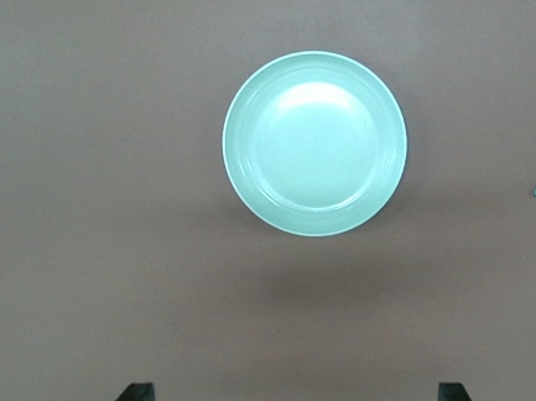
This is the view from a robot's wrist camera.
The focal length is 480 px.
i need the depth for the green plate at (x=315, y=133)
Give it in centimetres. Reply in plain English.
About 53.1 centimeters from the camera.
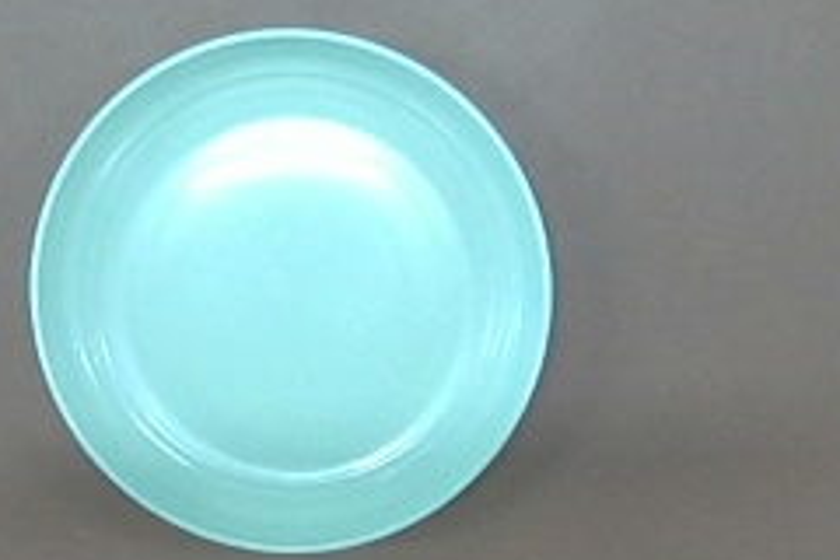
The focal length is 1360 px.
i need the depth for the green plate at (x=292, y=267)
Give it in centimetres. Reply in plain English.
About 53.2 centimeters from the camera.
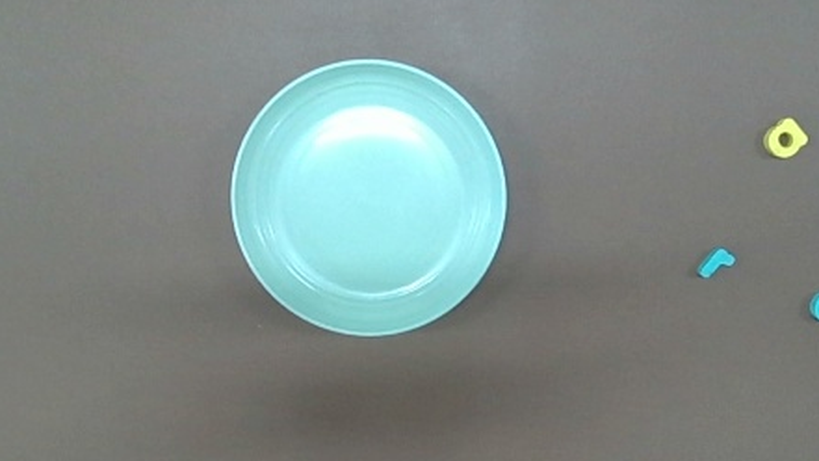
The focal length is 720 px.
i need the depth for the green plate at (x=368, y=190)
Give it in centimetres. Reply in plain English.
About 53.5 centimeters from the camera.
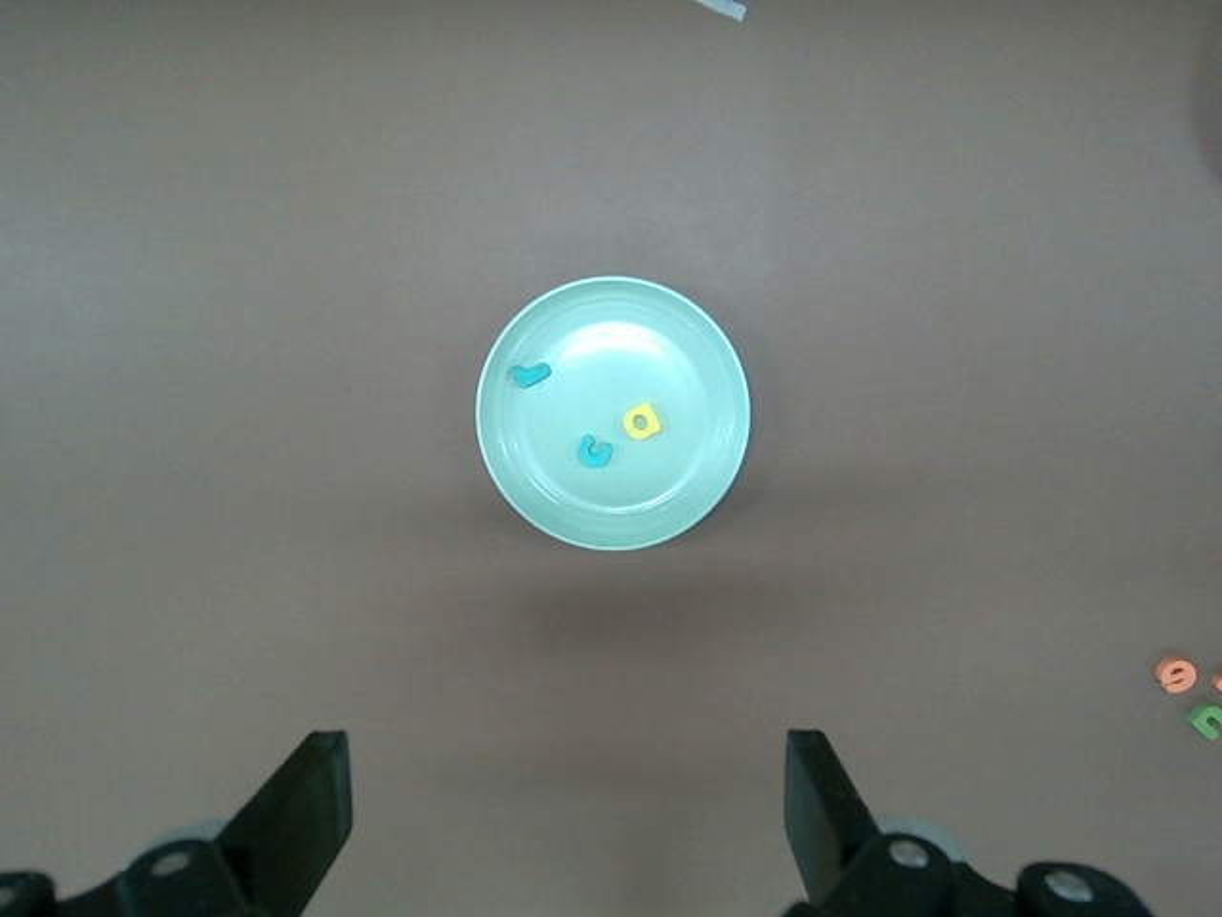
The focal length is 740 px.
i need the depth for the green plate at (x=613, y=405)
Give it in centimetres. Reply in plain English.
About 55.3 centimeters from the camera.
